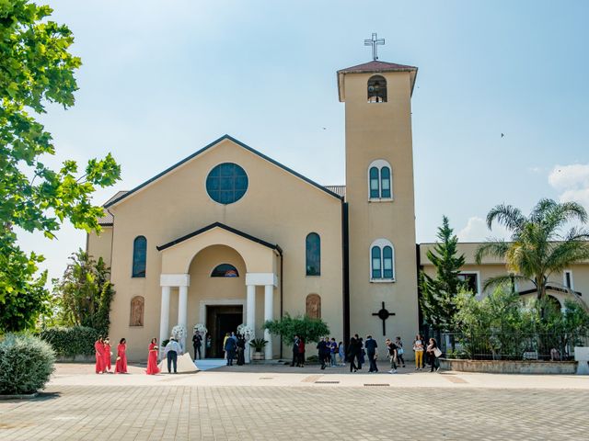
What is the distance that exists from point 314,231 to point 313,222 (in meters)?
0.43

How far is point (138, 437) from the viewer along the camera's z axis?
10062mm

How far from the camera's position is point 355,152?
1347 inches

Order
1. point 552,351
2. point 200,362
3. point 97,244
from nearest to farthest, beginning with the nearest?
1. point 552,351
2. point 200,362
3. point 97,244

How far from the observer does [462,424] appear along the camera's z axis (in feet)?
37.2

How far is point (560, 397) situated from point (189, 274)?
2028 cm

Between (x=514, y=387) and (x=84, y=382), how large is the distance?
12.8 metres

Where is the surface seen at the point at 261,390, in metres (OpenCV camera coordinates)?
(-0.88, 4.59, 17.06)

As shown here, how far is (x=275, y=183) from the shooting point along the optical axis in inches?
1302

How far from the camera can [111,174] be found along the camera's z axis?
1043cm

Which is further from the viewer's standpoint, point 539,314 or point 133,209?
point 133,209

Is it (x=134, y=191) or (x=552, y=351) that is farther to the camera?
(x=134, y=191)

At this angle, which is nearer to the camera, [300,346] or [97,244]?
[300,346]

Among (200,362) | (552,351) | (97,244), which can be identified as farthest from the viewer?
(97,244)

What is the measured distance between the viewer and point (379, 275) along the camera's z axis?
32656mm

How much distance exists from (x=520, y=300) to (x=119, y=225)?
20.2 m

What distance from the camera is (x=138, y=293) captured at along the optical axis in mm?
32344

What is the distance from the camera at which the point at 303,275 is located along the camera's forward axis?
3191 cm

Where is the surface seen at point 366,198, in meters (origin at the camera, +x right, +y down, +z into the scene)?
(3.83, -1.15, 33.62)

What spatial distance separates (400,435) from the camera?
400 inches

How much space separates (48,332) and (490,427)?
2538 centimetres

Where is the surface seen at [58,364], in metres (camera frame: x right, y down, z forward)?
(-11.18, 6.82, 30.03)

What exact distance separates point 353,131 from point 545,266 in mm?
13167
